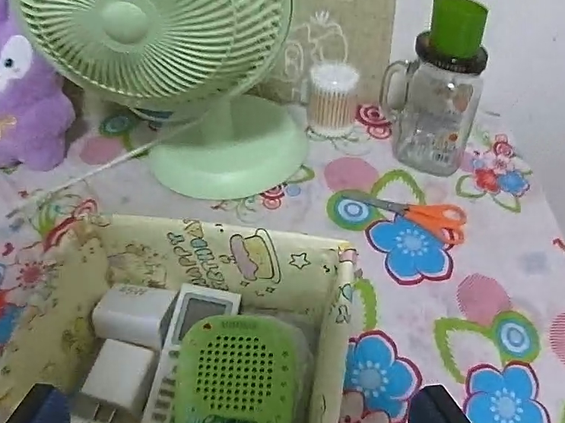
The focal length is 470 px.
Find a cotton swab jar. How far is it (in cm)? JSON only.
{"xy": [334, 100], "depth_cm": 47.6}
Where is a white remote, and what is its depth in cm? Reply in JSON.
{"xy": [199, 308], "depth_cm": 33.0}
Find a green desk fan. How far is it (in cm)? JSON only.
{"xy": [154, 9], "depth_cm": 27.1}
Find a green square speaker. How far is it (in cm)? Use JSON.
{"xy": [236, 386], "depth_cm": 28.3}
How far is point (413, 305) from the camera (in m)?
0.373
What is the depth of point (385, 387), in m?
0.331
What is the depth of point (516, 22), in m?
0.449
